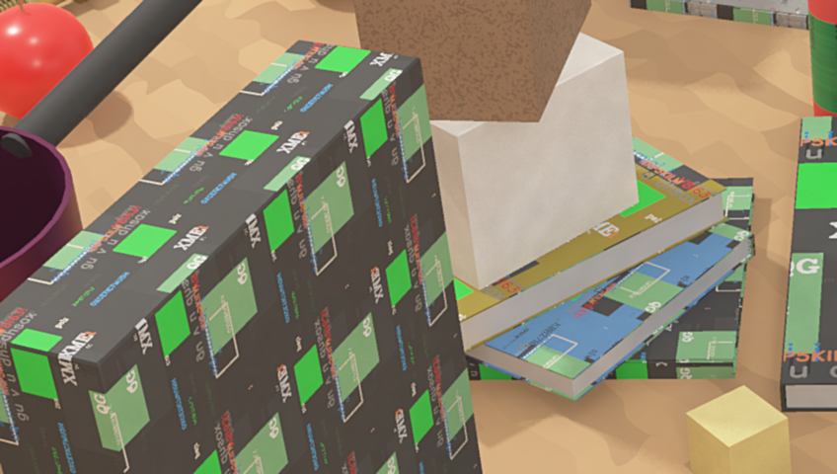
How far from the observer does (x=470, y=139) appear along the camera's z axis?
3.594ft

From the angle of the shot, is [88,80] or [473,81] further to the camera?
[88,80]

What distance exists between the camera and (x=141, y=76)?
145.4 cm

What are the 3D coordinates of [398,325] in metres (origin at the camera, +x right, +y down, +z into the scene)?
(-0.007, 0.031, 0.854)

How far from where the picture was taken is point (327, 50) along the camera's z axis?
849 mm

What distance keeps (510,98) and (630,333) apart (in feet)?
0.411

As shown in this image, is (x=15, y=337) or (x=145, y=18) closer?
(x=15, y=337)

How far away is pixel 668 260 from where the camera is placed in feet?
3.833

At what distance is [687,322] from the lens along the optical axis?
1146mm

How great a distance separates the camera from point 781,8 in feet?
4.591

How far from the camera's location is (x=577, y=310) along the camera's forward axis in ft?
3.749

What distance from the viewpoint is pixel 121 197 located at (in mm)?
782

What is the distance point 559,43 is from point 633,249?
0.111m

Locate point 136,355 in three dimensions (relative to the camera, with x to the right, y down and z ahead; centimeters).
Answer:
(-8.3, 3.5, 71.9)

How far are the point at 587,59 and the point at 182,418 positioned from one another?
0.437 metres

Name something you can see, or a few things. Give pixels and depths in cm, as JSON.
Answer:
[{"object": "cube", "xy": [738, 435], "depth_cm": 103.4}]

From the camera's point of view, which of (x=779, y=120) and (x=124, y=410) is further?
(x=779, y=120)
